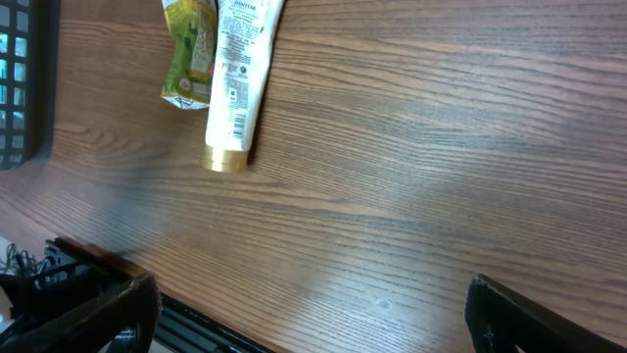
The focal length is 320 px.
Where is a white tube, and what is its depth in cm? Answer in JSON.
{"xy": [247, 16], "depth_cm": 32.2}
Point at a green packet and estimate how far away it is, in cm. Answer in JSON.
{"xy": [190, 81], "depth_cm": 35.9}
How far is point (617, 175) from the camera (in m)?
0.241
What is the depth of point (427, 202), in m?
0.299
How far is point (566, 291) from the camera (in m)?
0.259
